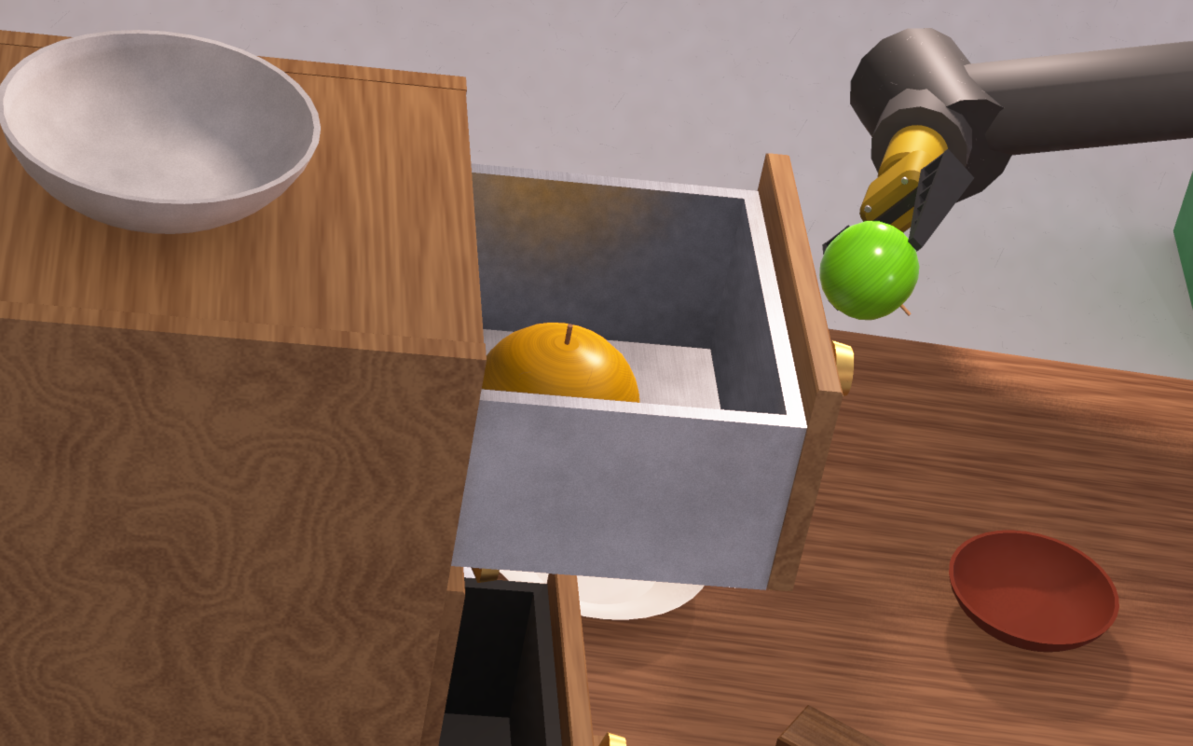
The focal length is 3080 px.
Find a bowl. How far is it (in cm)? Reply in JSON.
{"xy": [1033, 590], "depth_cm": 212.6}
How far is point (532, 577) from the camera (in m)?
2.05
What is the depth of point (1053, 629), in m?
2.10
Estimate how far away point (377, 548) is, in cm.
137.9
